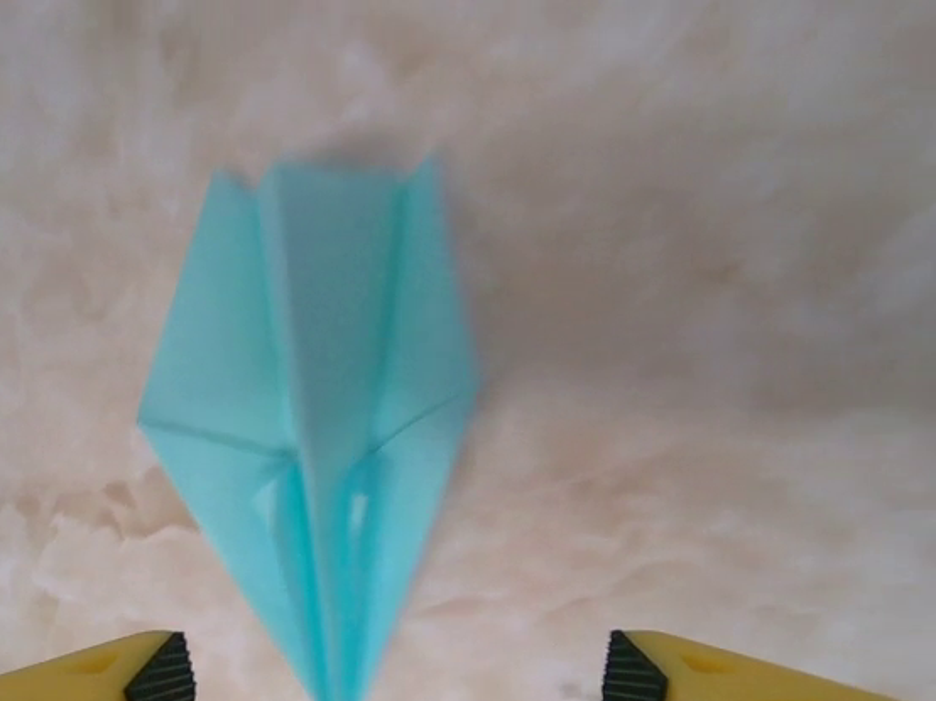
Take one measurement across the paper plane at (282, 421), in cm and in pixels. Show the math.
True size ≈ 11.9 cm
Opposite edges: (147, 378), (449, 474)
Size in pixels = √((449 - 147)² + (474 - 378)²) = 317 px
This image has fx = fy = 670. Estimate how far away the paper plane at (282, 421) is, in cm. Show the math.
Distance = focal length · true size / size in pixels = 670 · 11.9 / 317 = 25.2 cm
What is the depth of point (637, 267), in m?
0.237
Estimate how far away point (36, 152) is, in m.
0.272
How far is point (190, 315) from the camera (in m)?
0.252
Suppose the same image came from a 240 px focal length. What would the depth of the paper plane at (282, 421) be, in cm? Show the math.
Distance = focal length · true size / size in pixels = 240 · 11.9 / 317 = 9.0 cm
